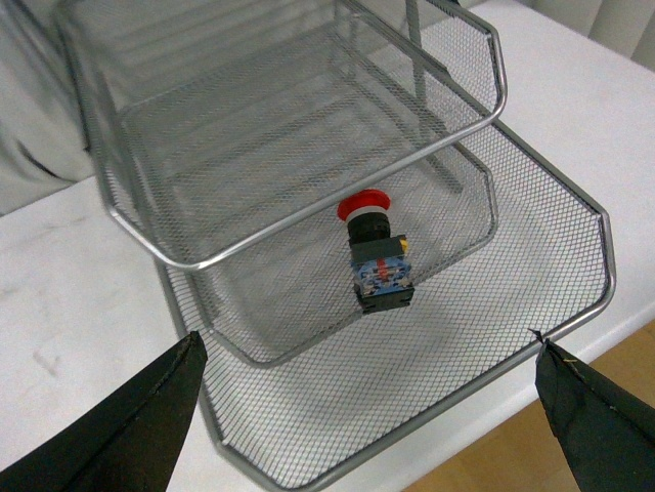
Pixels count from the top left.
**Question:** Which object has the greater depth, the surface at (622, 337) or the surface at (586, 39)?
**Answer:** surface at (586, 39)

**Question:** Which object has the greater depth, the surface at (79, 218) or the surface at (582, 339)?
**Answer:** surface at (79, 218)

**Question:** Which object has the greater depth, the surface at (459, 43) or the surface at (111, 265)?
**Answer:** surface at (111, 265)

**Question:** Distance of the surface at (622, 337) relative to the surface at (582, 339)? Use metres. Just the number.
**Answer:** 0.036

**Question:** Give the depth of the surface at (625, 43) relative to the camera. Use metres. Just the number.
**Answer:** 0.562

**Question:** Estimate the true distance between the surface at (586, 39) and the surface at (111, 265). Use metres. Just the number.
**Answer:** 0.682

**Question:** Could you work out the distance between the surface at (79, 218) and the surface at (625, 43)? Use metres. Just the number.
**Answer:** 0.756

